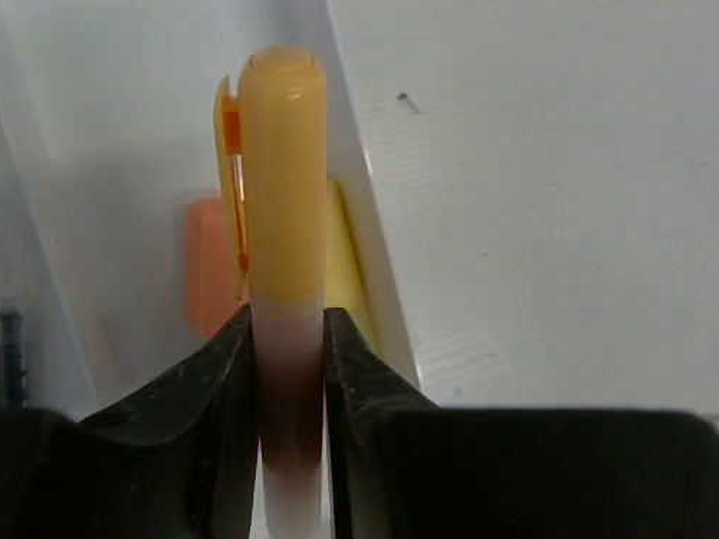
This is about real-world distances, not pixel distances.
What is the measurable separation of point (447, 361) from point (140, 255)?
0.124 meters

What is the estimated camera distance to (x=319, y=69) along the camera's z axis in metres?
0.087

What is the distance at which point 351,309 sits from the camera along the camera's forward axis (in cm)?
19.1

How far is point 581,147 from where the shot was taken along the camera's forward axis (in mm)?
238

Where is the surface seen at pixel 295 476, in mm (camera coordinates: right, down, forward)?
(-14, 45, 123)

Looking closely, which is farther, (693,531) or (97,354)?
(97,354)

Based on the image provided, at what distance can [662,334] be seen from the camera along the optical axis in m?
0.260

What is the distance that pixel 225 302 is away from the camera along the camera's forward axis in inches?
7.03

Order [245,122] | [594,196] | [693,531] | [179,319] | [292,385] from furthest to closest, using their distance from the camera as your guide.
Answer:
[594,196], [179,319], [292,385], [245,122], [693,531]

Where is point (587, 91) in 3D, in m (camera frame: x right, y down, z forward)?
(0.093, -0.073, 0.236)

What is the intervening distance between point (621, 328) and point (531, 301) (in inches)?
1.87

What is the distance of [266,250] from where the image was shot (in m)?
0.098

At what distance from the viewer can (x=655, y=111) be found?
0.247m

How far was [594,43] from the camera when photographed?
23.5 cm

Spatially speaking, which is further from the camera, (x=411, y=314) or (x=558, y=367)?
(x=558, y=367)

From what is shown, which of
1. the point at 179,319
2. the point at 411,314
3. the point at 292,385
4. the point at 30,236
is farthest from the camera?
the point at 411,314

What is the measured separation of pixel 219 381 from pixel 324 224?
0.106 ft

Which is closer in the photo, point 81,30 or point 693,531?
point 693,531

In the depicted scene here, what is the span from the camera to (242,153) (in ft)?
0.301

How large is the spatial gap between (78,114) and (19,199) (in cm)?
3.3

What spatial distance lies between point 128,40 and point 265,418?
13.3 cm

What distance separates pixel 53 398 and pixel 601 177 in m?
0.225

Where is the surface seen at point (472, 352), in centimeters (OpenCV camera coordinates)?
(4.5, 3.3, 23.1)
